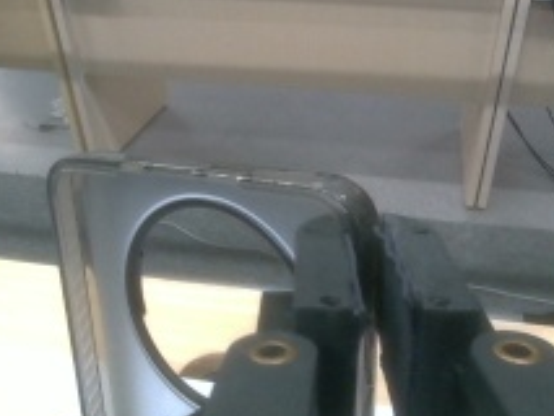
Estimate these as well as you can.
When you look at this picture and think about how far things are from the camera, which would you say is nearer, the point at [6, 237] or the point at [11, 170]?
Options: the point at [6, 237] | the point at [11, 170]
Answer: the point at [6, 237]
Under 1 metre from the camera, the point at [139, 61]?
Options: Yes | No
Answer: No
Which of these two is further from the camera: the point at [258, 16], the point at [453, 113]?
Options: the point at [453, 113] | the point at [258, 16]
Answer: the point at [453, 113]
